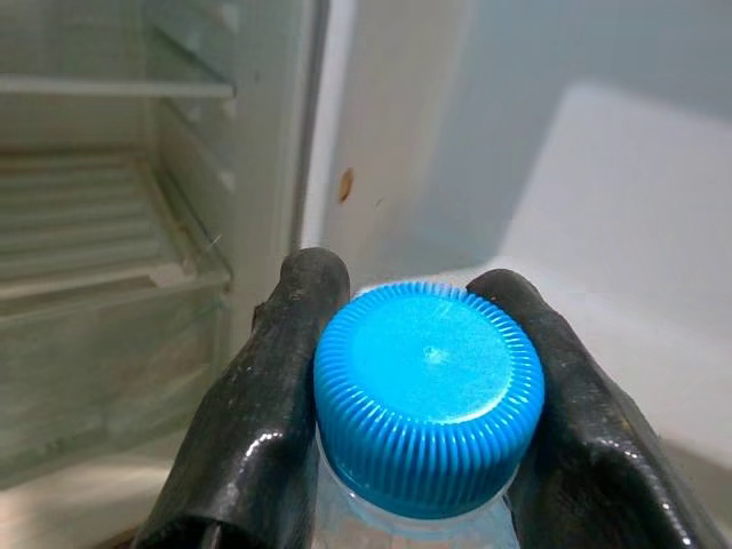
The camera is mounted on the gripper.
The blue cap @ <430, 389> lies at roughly 2.5 in from the camera.
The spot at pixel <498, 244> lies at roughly 9.7 in from the camera.
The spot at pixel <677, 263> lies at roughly 8.2 in from the camera.
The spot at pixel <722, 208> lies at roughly 7.6 in from the camera.
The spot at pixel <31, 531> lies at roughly 17.2 in from the camera.
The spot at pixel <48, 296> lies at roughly 14.8 in from the camera.
